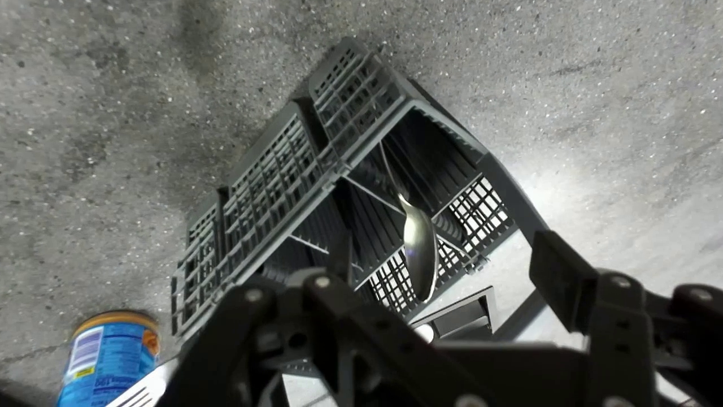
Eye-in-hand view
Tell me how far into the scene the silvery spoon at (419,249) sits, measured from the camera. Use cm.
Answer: Roughly 24.7 cm from the viewpoint.
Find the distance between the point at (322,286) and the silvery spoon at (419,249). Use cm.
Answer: Around 13.7 cm.
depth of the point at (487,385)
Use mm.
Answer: 82 mm, roughly.
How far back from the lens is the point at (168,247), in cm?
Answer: The camera is 35.7 cm from the point at (168,247).
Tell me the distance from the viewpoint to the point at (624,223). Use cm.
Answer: Looks like 59.3 cm.
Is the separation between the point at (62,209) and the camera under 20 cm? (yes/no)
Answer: No.
